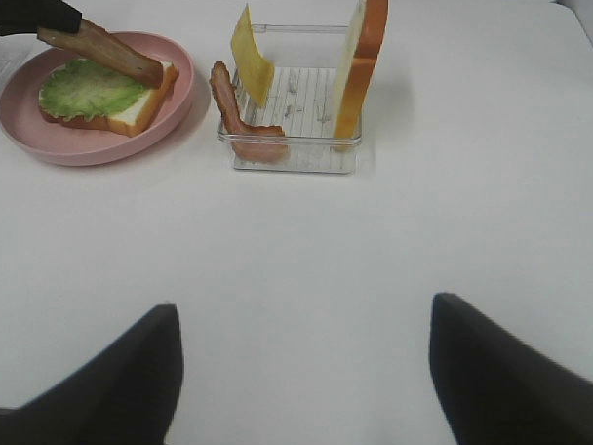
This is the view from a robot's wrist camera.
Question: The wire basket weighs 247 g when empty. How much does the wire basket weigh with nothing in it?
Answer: The empty wire basket weighs 247 g.

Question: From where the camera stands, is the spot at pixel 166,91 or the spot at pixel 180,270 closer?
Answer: the spot at pixel 180,270

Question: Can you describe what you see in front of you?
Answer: I'm looking down at a mostly empty white table. At the upper left is a round dish with bread and something leafy and green on it, and a long brown item is above it. Near the top centre is a wire basket holding several long items that look like food or toy food.

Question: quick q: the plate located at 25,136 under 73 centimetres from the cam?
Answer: yep

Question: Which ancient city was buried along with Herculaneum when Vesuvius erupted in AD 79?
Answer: Pompeii

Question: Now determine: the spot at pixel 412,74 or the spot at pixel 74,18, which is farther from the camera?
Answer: the spot at pixel 412,74

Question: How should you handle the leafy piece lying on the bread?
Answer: Pinch it gently and lift it slowly so that it doesn't tear or slip.

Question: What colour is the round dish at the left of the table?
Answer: Pink

